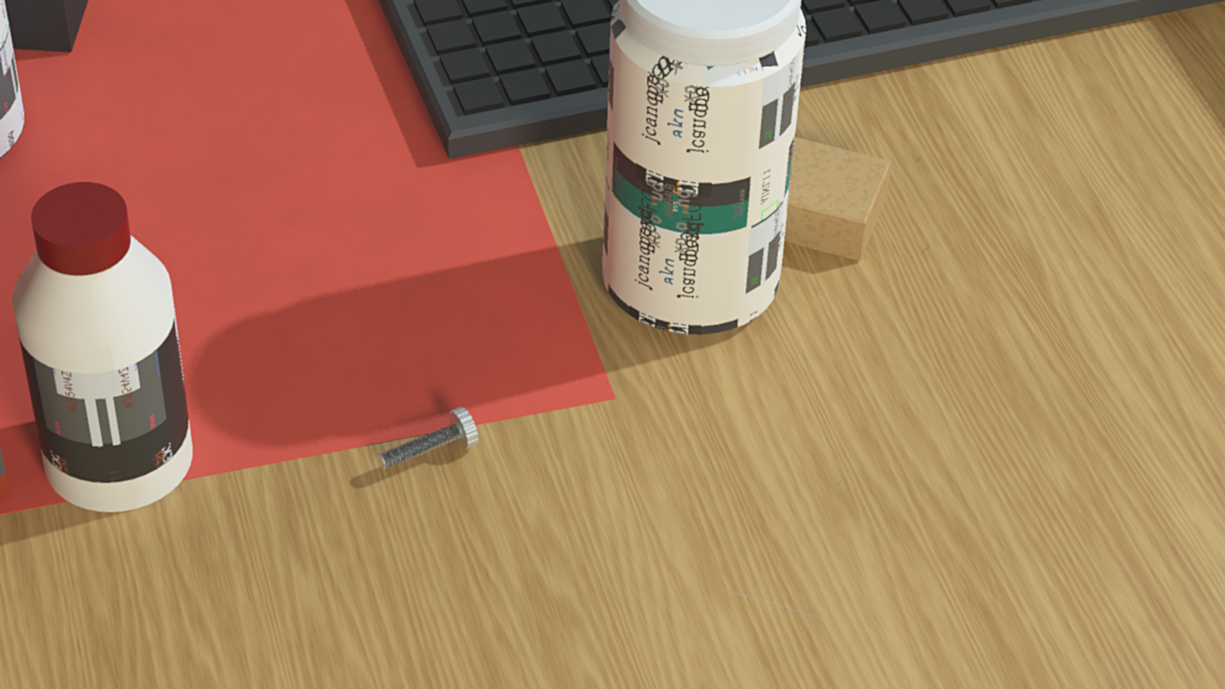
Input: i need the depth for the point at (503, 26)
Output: 1050 millimeters.
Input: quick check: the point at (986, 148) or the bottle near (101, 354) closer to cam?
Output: The bottle near (101, 354).
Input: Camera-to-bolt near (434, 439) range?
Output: 903 millimeters.
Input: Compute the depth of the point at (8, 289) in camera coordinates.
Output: 961 millimeters.
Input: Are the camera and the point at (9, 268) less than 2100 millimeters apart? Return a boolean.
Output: True
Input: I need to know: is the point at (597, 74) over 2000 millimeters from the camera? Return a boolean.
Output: False
